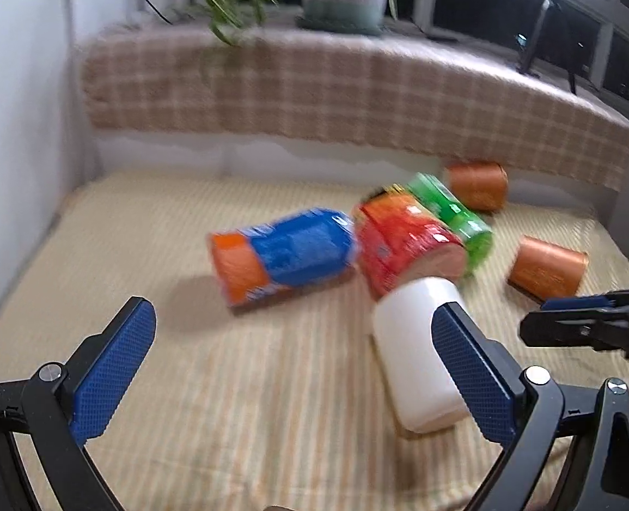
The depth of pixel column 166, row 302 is 28.0cm.
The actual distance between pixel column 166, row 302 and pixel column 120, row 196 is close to 20.2cm.
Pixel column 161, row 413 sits 20.5cm from the camera.
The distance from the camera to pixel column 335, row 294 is 31.1cm.
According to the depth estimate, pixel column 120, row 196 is 38.7cm from the camera.
